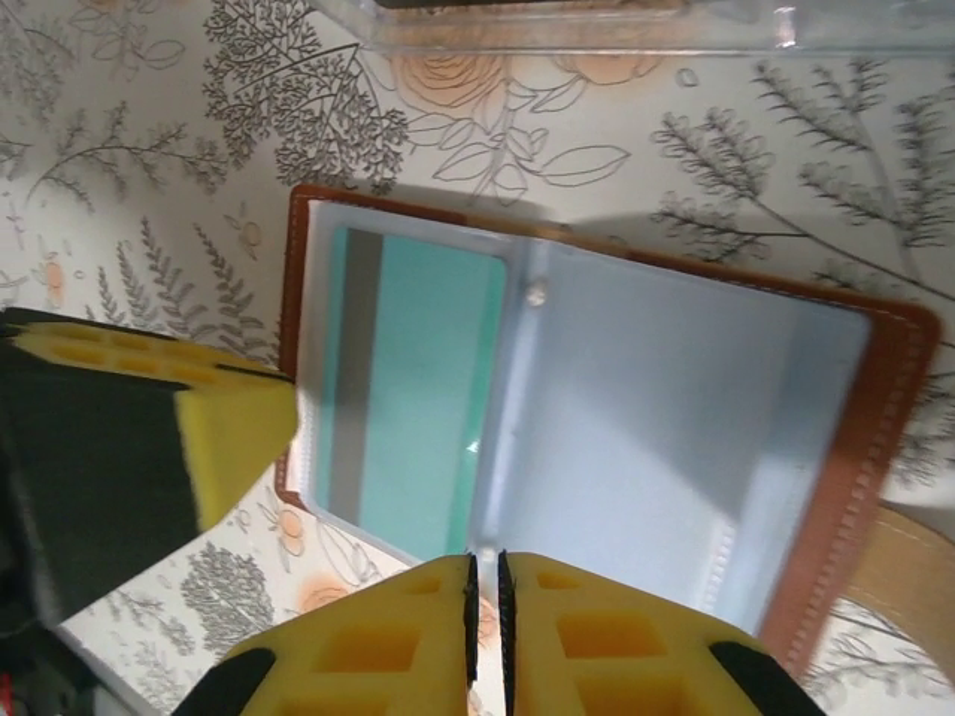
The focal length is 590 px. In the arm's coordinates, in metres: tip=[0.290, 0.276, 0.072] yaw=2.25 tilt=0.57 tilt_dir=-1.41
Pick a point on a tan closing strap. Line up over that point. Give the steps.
Tan closing strap: at (903, 581)
Spot straight below the gripper: (586, 480)
Offset right in the picture ≈ 0.063 m
Offset up in the picture ≈ -0.014 m
Picture right, in the arm's axes = (cos(yaw), sin(yaw)) = (cos(2.25), sin(2.25)) = (-0.628, 0.778)
Picture up, in the arm's axes = (-sin(yaw), cos(yaw)) = (-0.778, -0.628)
Move = offset right × picture right + offset up × picture up = 0.063 × (-0.628, 0.778) + (-0.014) × (-0.778, -0.628) = (-0.029, 0.058) m
Target = tip + move = (0.290, 0.276) + (-0.029, 0.058) = (0.261, 0.334) m
Length of the move = √((-0.029)² + 0.058²) = 0.065 m
Already lined up (within 0.02 m)? 0.065 ≥ 0.02, so no
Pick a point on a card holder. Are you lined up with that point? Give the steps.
Card holder: at (684, 424)
Spot straight below the gripper: (586, 480)
Offset right in the picture ≈ 0.021 m
Offset up in the picture ≈ 0.016 m
Picture right, in the arm's axes = (cos(yaw), sin(yaw)) = (cos(2.25), sin(2.25)) = (-0.628, 0.778)
Picture up, in the arm's axes = (-sin(yaw), cos(yaw)) = (-0.778, -0.628)
Move = offset right × picture right + offset up × picture up = 0.021 × (-0.628, 0.778) + 0.016 × (-0.778, -0.628) = (-0.026, 0.006) m
Target = tip + move = (0.290, 0.276) + (-0.026, 0.006) = (0.264, 0.282) m
Length of the move = √((-0.026)² + 0.006²) = 0.027 m
Lined up (within 0.02 m)? 0.027 ≥ 0.02, so no
